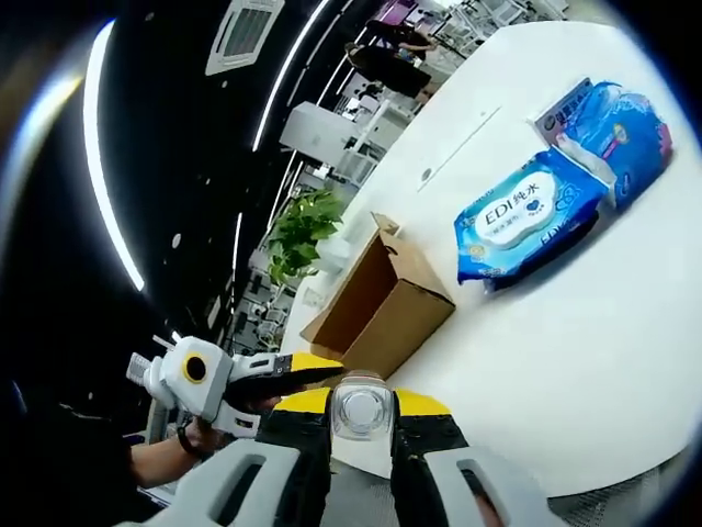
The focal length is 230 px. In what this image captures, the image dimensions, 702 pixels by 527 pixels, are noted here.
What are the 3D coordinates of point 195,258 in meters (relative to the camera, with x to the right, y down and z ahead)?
(-2.946, -0.412, 3.352)

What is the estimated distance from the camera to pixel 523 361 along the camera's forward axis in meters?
0.163

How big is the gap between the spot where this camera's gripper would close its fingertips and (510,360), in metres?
0.140

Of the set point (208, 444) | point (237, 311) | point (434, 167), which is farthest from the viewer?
point (237, 311)

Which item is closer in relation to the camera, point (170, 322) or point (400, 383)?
point (400, 383)

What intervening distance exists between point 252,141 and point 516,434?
4791 mm

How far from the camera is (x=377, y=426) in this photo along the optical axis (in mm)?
91

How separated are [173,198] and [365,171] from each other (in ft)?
9.088

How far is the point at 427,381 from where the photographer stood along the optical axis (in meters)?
0.267

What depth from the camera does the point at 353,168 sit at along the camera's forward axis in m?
3.142

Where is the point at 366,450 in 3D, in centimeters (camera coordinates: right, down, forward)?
(0.9, 27.1, 30.1)

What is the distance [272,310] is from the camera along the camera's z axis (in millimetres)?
5057

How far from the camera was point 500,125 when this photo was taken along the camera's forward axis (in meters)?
0.293

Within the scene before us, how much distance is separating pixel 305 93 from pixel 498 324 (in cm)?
625.7

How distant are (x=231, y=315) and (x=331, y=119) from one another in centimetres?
526.9

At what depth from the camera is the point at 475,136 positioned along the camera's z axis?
1.185ft

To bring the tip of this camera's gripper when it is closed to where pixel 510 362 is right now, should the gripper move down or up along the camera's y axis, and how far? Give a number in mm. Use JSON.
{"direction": "down", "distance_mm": 21}

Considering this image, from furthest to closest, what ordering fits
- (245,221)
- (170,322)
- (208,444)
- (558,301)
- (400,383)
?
(245,221) > (170,322) > (400,383) > (208,444) > (558,301)

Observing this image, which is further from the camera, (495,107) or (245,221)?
(245,221)

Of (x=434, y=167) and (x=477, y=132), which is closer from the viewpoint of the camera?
(x=477, y=132)

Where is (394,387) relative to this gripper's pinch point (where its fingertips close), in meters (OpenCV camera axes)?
(0.038, 0.102, 0.192)

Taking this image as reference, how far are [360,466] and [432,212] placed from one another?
475 mm

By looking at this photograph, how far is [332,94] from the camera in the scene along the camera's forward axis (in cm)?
449.4

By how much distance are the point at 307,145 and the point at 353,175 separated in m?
2.451

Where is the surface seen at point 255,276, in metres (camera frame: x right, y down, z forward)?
(-2.492, -0.129, 5.037)

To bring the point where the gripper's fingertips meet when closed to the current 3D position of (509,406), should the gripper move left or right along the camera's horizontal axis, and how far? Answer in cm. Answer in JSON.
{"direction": "right", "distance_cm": 12.1}

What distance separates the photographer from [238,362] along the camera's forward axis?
0.211 metres
